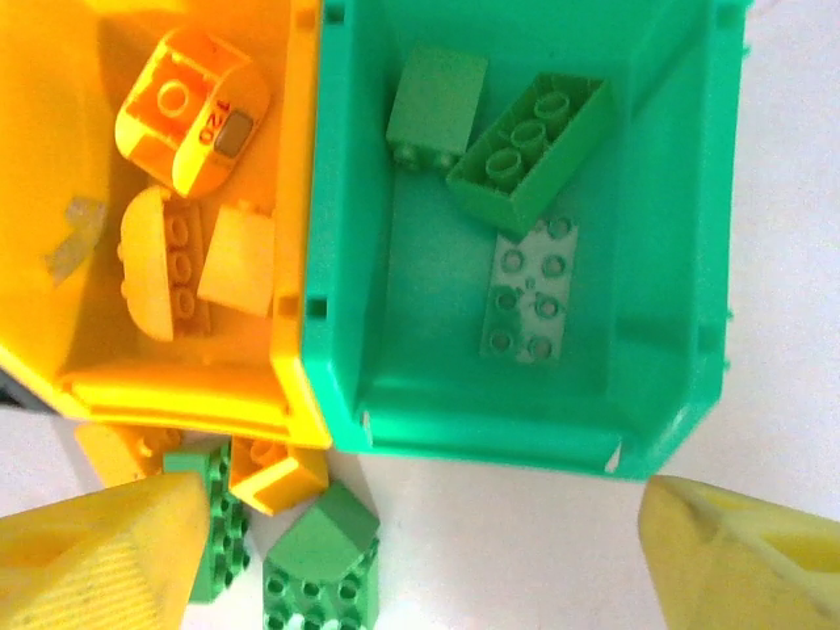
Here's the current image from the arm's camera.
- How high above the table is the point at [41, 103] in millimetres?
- ~64 mm
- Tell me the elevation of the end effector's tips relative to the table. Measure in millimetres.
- ~137 mm
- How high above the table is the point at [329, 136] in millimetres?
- ~81 mm
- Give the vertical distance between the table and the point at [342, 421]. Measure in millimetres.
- ~53 mm
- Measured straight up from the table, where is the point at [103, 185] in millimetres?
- ~34 mm
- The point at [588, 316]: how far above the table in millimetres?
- ~0 mm
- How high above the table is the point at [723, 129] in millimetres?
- ~78 mm
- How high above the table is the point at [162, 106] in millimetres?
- ~46 mm
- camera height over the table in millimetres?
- ~230 mm
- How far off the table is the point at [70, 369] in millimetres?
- ~45 mm
